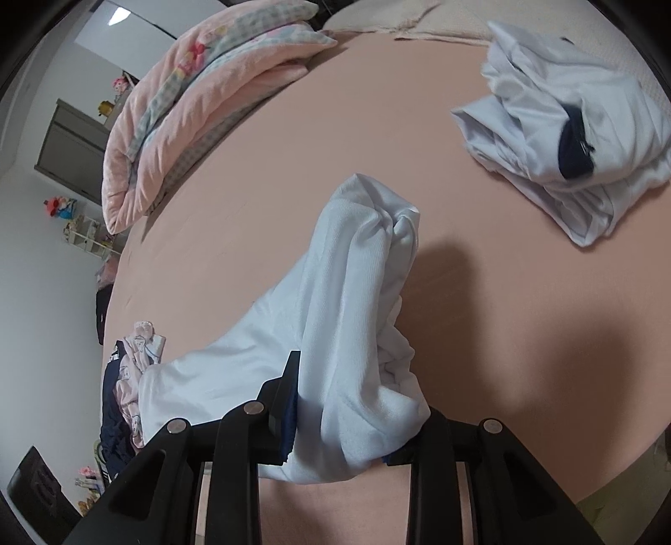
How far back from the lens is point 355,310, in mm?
The depth is 81 millimetres.
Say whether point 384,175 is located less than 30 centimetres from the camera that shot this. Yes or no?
Yes
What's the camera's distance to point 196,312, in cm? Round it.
32 centimetres from the camera.
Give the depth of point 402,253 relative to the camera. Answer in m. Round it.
I'd say 0.10 metres.
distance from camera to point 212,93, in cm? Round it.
About 43 centimetres from the camera.
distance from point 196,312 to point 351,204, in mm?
roughly 305 millimetres
